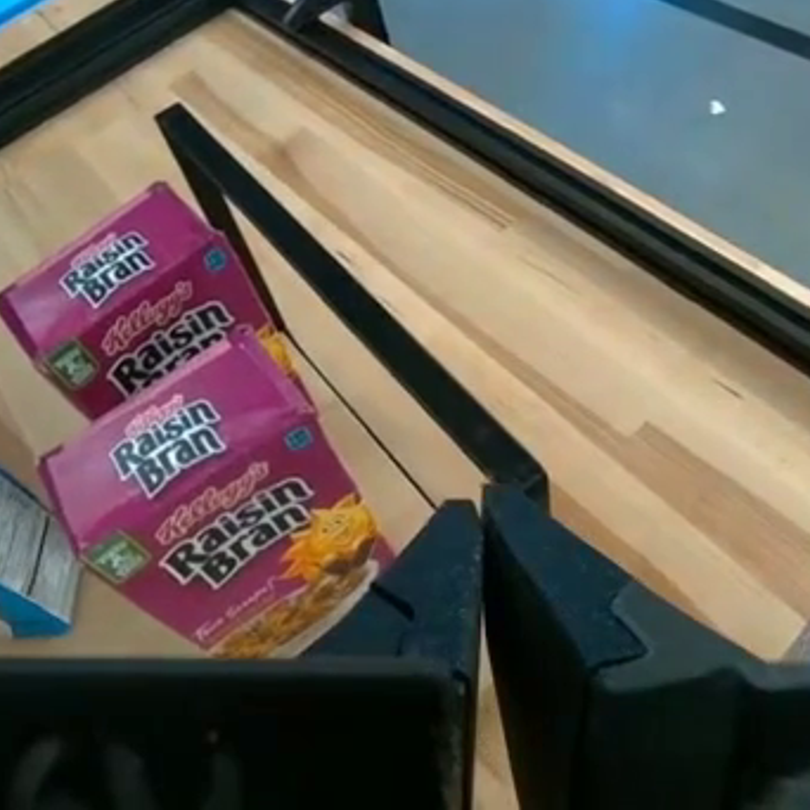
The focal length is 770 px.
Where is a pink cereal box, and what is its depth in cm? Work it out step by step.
Position in the image: (204, 493)
Edges: (116, 588), (331, 450)
Size in pixels = √((331 − 116)² + (588 − 450)²) = 255 px
Real size ≈ 7.1 cm
Distance from the camera = focal length × real size ÷ size in pixels = 770 × 7.1 ÷ 255 = 21.4 cm
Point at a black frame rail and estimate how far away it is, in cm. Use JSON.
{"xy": [50, 79], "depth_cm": 64.0}
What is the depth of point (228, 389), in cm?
21.2
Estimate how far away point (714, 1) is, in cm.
201.5
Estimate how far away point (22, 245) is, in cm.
54.4
